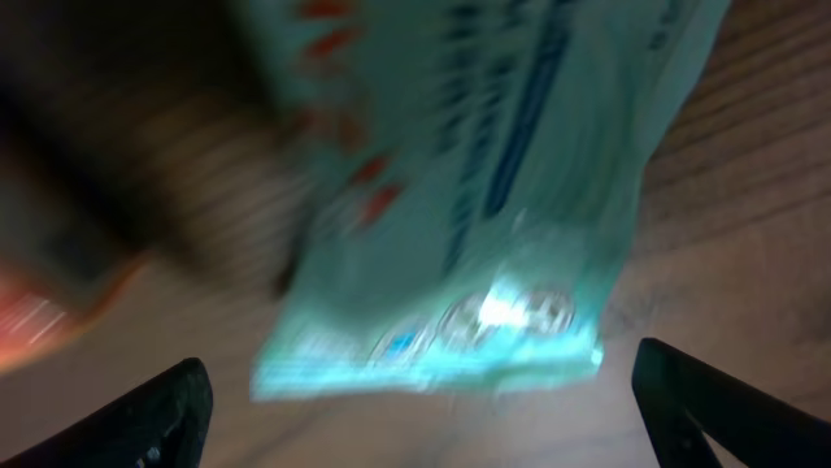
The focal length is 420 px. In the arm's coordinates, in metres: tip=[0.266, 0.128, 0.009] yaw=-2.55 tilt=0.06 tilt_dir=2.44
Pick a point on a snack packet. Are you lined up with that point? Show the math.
Snack packet: pixel (488, 105)
Going straight down, the gripper lands at: (410, 325)
Gap right in the image ≈ 0.015 m
Gap up in the image ≈ 0.058 m
Image right, in the arm's axes = (cos(yaw), sin(yaw)) = (cos(-2.55), sin(-2.55)) = (-0.830, -0.558)
Image up, in the arm's axes = (-sin(yaw), cos(yaw)) = (0.558, -0.830)
Move = gap right * image right + gap up * image up = 0.015 * (-0.830, -0.558) + 0.058 * (0.558, -0.830) = (0.020, -0.057) m
Goal = tip + move = (0.266, 0.128) + (0.020, -0.057) = (0.286, 0.071) m
Distance to move = sqrt(0.020^2 + (-0.057)^2) = 0.060 m
Lined up (within 0.02 m)? 0.060 >= 0.02, so no
